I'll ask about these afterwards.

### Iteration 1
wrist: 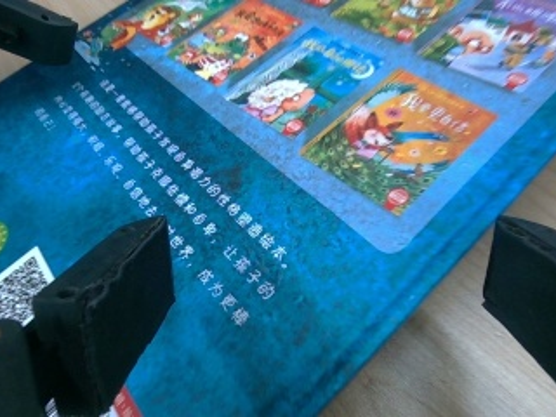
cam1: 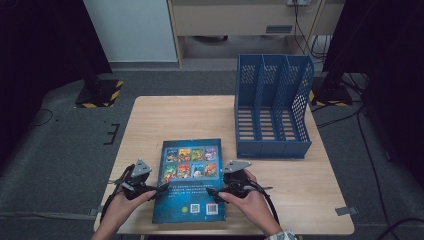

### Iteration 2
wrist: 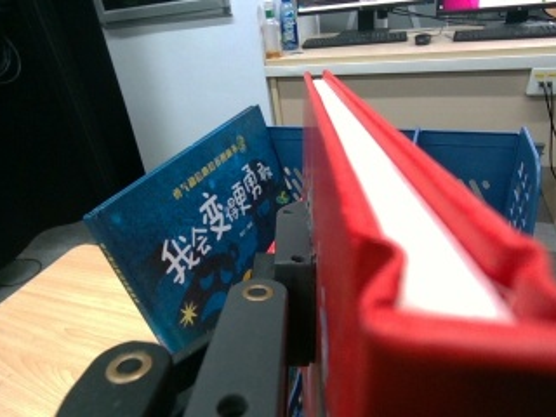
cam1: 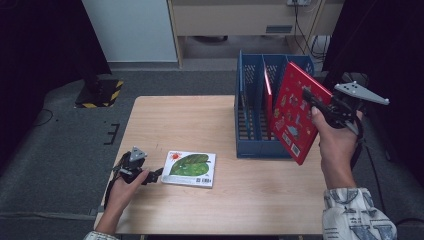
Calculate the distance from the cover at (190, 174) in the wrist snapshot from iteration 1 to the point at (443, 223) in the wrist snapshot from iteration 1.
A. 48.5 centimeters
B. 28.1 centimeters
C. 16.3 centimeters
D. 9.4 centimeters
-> D.
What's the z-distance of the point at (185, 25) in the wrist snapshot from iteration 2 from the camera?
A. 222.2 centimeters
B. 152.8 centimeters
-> B.
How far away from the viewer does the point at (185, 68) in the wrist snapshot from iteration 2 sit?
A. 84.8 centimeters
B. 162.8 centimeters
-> B.
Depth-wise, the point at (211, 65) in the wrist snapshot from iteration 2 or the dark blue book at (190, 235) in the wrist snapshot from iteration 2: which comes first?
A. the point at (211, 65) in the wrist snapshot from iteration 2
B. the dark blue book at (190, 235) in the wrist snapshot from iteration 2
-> B.
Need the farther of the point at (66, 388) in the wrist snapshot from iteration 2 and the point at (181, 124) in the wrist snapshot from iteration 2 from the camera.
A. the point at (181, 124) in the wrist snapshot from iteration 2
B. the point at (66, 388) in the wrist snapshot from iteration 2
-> A.
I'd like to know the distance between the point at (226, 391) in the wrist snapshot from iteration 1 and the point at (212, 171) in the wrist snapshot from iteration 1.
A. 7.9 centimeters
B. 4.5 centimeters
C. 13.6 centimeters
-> A.
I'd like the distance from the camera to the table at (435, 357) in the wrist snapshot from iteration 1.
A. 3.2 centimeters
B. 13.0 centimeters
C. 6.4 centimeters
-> B.
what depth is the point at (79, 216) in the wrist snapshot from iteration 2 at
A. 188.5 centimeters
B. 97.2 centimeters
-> A.
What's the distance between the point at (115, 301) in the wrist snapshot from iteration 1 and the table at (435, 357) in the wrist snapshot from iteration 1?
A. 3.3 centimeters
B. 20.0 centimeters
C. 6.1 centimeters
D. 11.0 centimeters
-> D.
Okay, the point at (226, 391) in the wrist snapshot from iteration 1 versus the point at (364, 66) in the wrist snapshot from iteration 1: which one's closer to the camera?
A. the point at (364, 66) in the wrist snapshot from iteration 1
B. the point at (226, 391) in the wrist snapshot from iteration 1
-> B.
